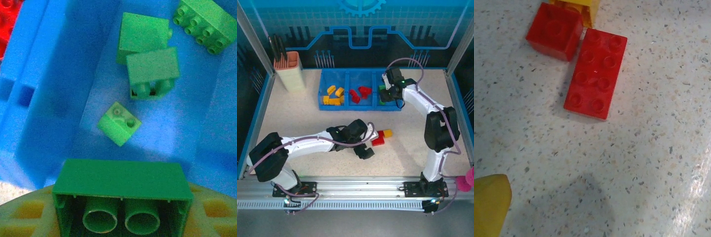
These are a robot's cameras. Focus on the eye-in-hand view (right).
Report the longest visible dimension of the red two-by-four brick at pixel (596, 73). Measure in m. Reply in plain English.
A ruler laid along the red two-by-four brick at pixel (596, 73) would read about 0.063 m.

How wide is the red two-by-four brick at pixel (596, 73) from the gripper's point of view? Measure in m. Reply in plain English.
For the red two-by-four brick at pixel (596, 73), the width is 0.032 m.

how far apart the red two-by-two brick at pixel (554, 30) and the red two-by-four brick at pixel (596, 73)
Measure in m. Reply in plain English.
Measured point to point, the red two-by-two brick at pixel (554, 30) and the red two-by-four brick at pixel (596, 73) are 0.045 m apart.

